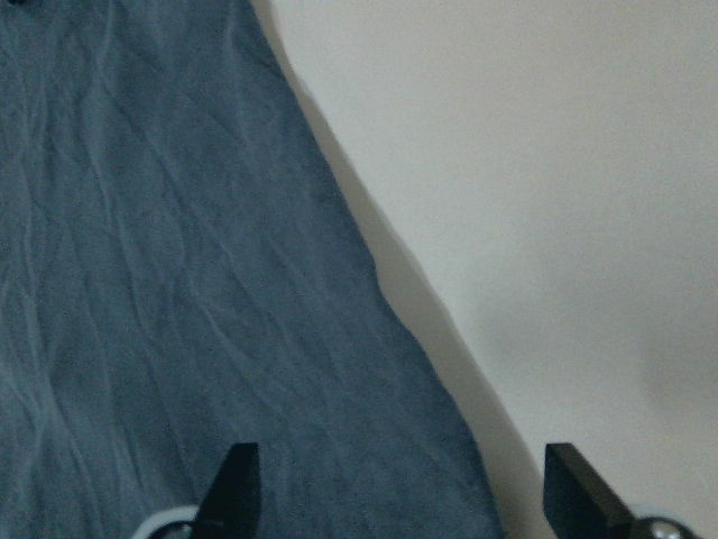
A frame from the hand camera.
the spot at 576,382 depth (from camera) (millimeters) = 182
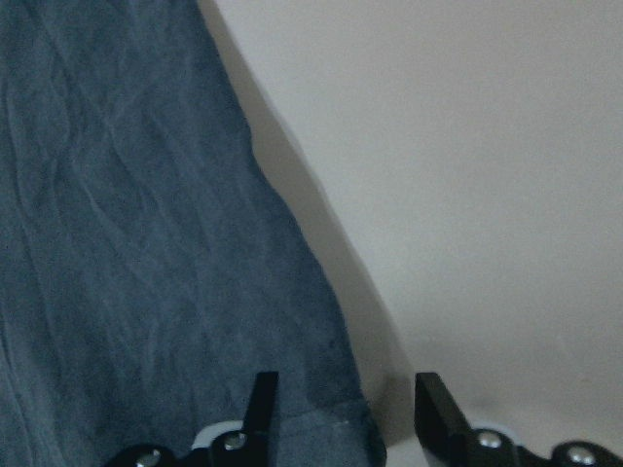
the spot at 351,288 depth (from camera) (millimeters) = 168
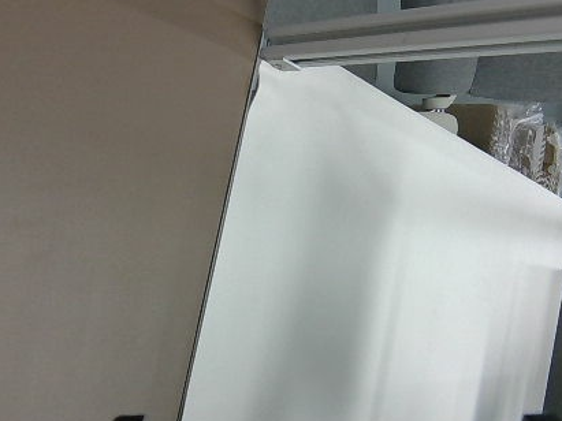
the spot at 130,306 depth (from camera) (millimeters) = 458
